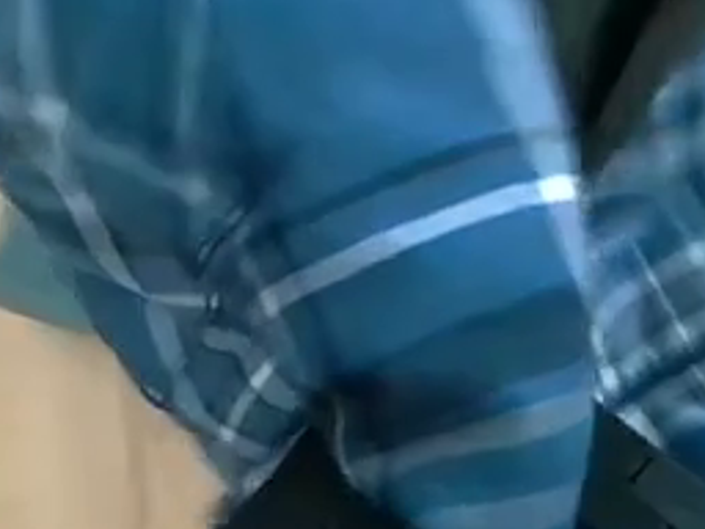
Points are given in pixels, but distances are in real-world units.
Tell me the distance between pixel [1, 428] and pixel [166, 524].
roughly 3.1 inches
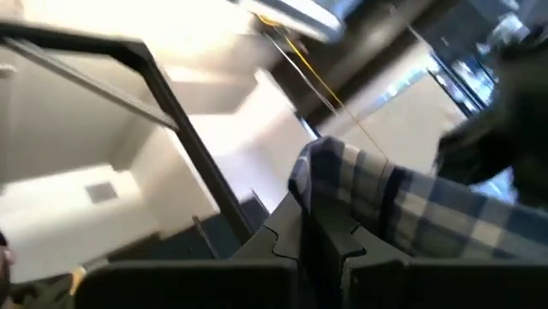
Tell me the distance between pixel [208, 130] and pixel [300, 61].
roughly 56.8 inches
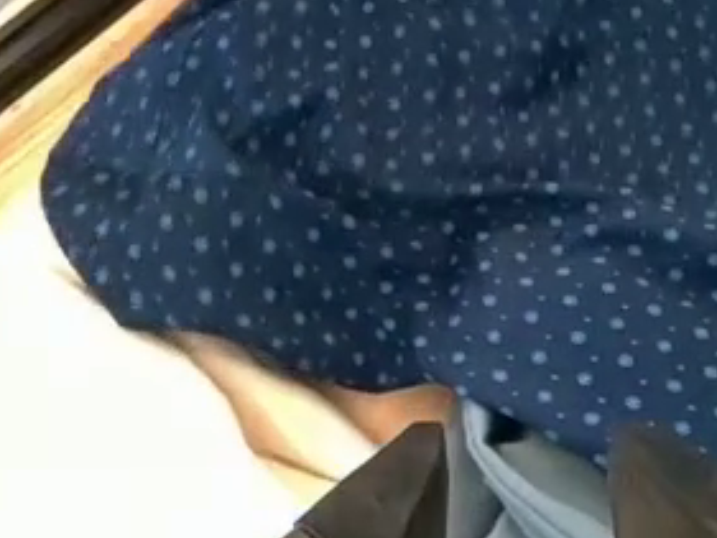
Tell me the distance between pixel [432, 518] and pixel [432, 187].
roughly 10.1 inches
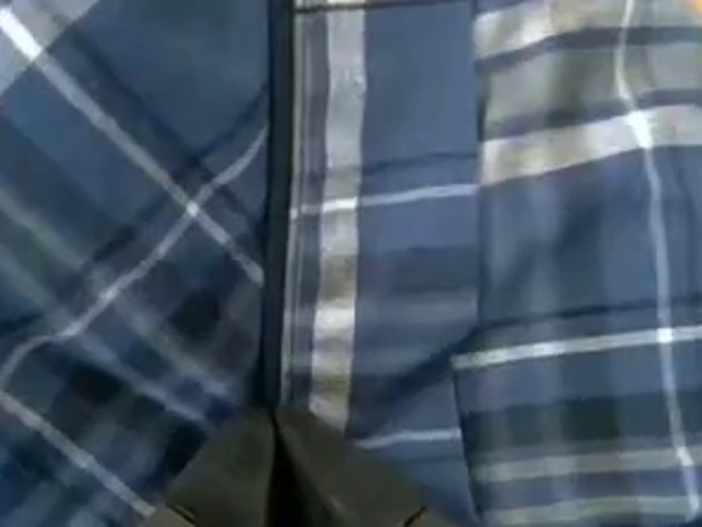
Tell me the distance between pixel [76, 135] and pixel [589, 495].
roughly 3.3 inches
